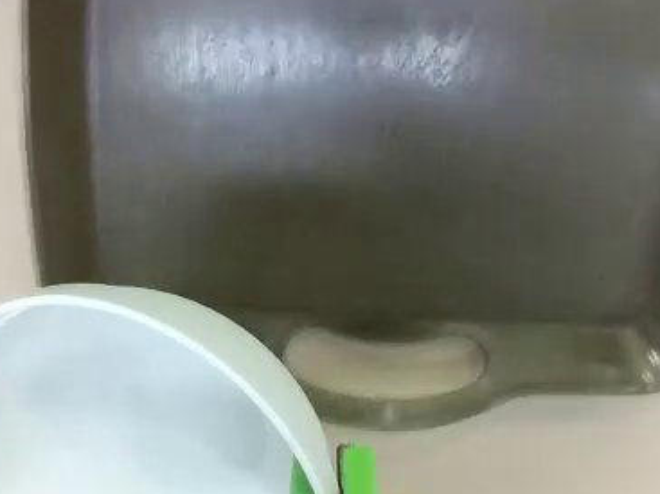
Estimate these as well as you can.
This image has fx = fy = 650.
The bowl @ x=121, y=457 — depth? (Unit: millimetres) About 166 mm.
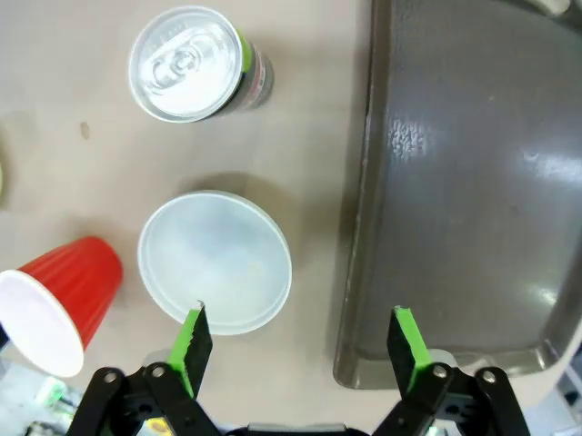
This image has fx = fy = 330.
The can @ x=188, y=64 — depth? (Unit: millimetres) About 119 mm.
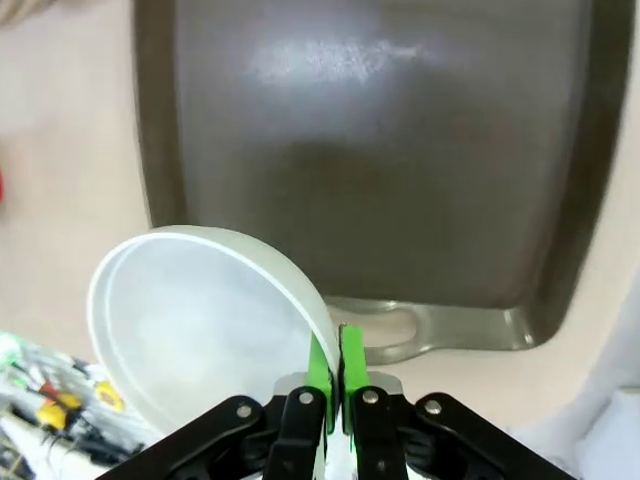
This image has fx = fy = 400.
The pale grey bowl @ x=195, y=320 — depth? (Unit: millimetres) About 171 mm.
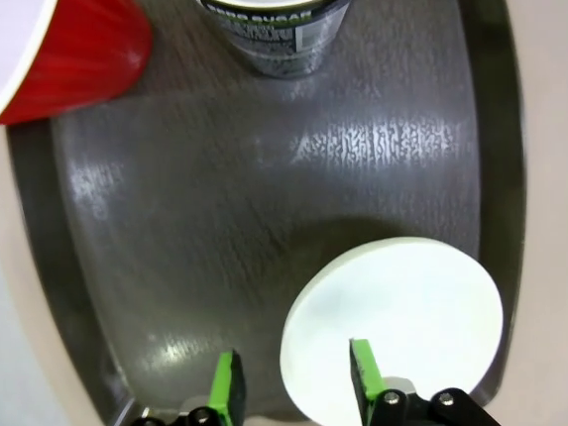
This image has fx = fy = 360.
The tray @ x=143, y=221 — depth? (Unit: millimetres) About 184 mm.
